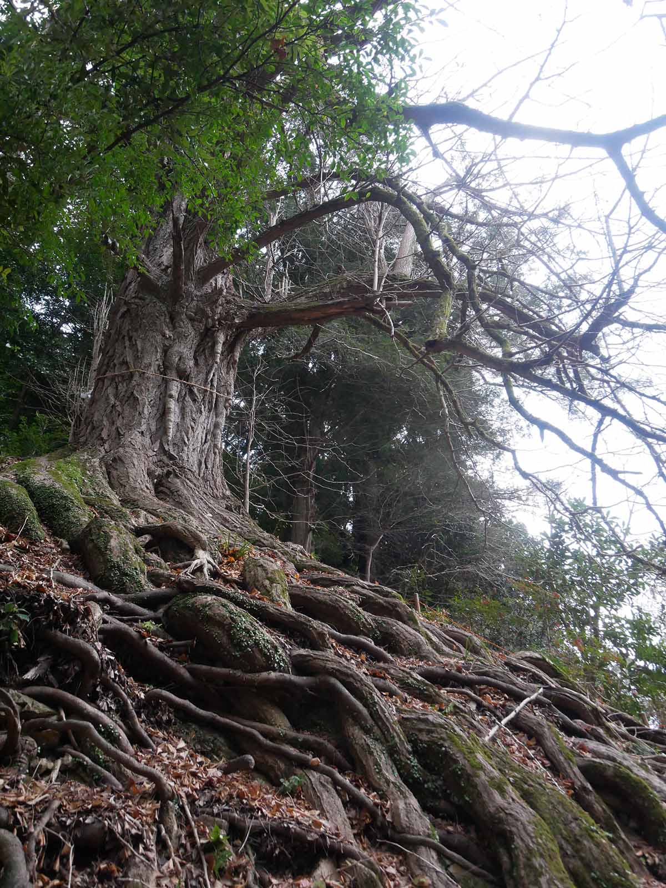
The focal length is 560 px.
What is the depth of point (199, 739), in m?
2.912
